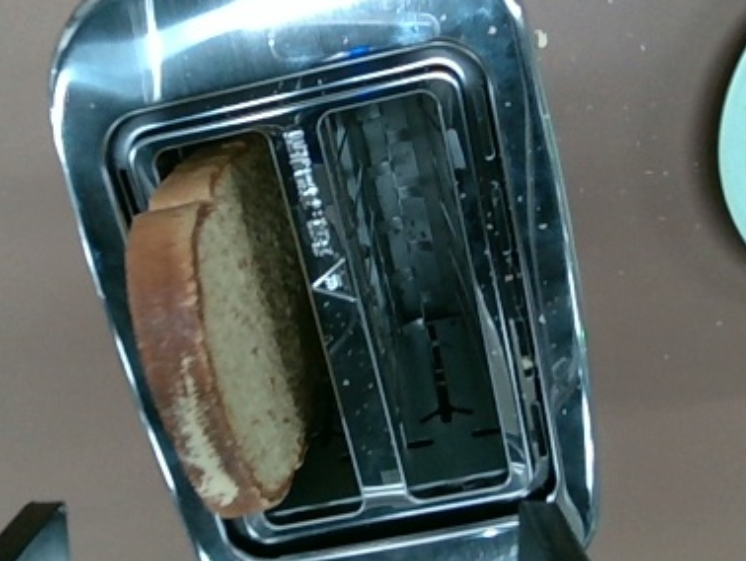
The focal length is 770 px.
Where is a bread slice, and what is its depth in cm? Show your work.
Position in the image: (216, 283)
Edges: (183, 161), (269, 505)
Apparent span = √((269 - 183)² + (505 - 161)²) = 355 px
Real span ≈ 10.7 cm
Depth = focal length × real span / apparent span = 770 × 10.7 / 355 = 23.2 cm
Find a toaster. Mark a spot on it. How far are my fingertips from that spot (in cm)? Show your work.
Where the fingertips would meet: at (296, 516), depth ≈ 16.4 cm
Toaster: at (358, 36), depth ≈ 22.0 cm
Forward = object depth - fingertip depth = 22.0 - 16.4 = 5.6 cm
Right of the fingertips ≈ 1.4 cm
Down from the fingertips ≈ -11.7 cm
Total distance = √(forward² + right² + down²) = √(5.6² + 1.4² + (-11.7)²) = 13.0 cm
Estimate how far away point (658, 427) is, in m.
0.458
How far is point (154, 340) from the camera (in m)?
0.197
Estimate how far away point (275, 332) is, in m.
0.261
